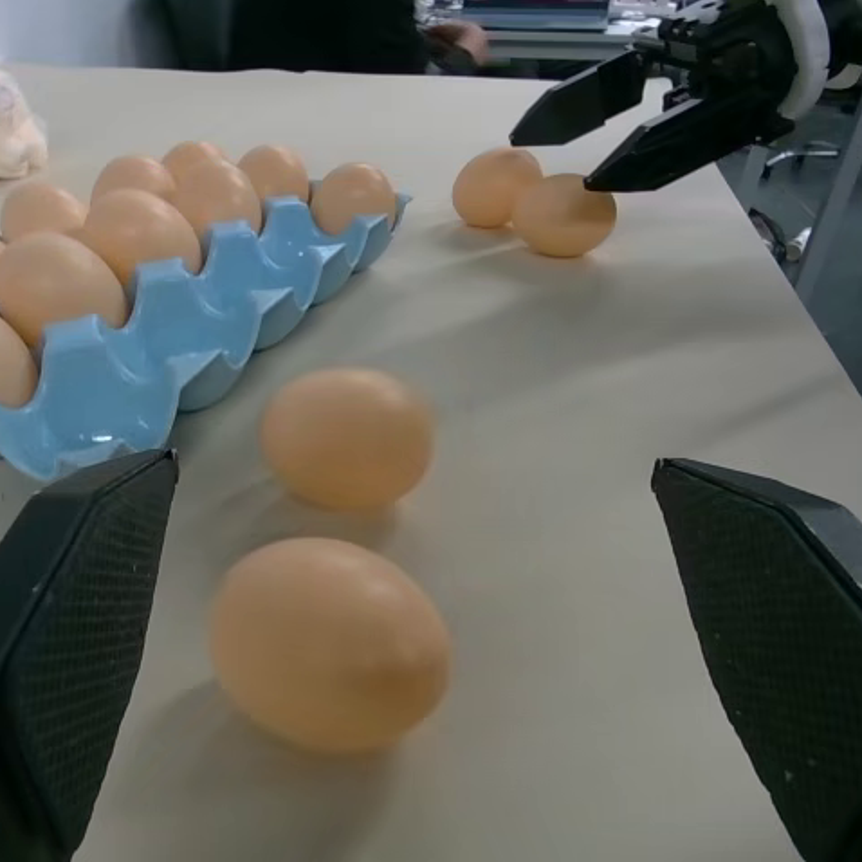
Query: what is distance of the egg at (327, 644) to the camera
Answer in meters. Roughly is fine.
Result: 0.13 m.
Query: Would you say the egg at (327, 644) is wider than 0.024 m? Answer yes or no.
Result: Yes.
